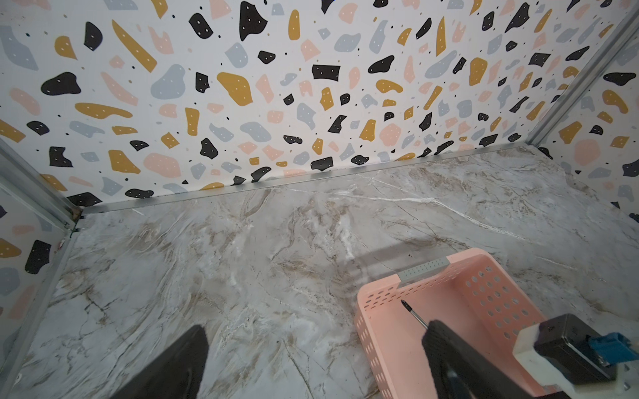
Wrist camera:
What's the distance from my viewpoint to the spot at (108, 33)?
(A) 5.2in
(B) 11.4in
(B)

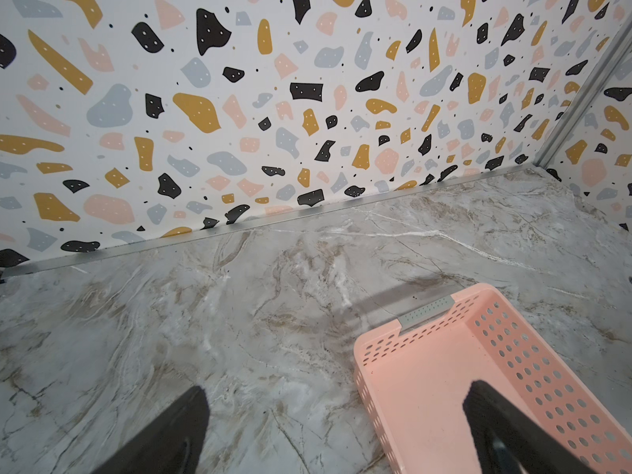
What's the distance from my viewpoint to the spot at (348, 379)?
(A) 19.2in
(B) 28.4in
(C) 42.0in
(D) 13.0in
(D)

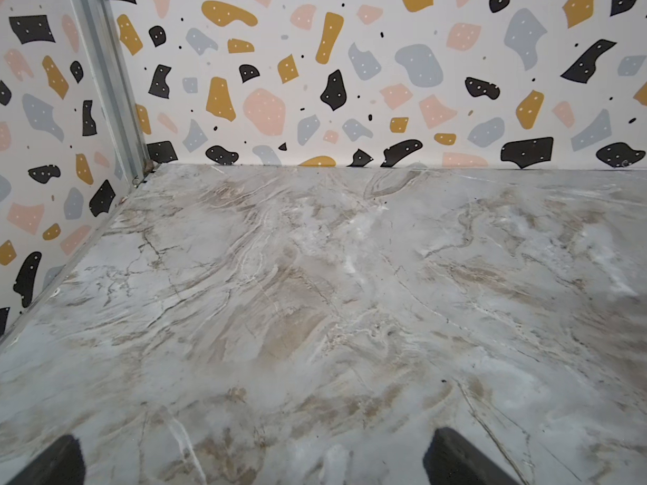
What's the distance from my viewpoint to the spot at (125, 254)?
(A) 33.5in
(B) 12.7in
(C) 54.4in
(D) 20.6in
(B)

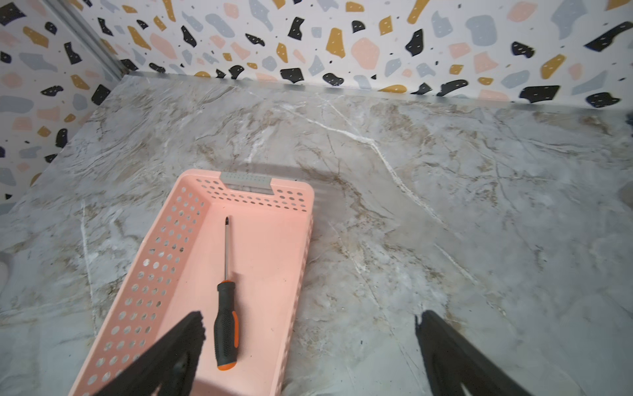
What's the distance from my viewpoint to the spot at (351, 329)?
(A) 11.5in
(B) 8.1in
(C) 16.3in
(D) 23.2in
(A)

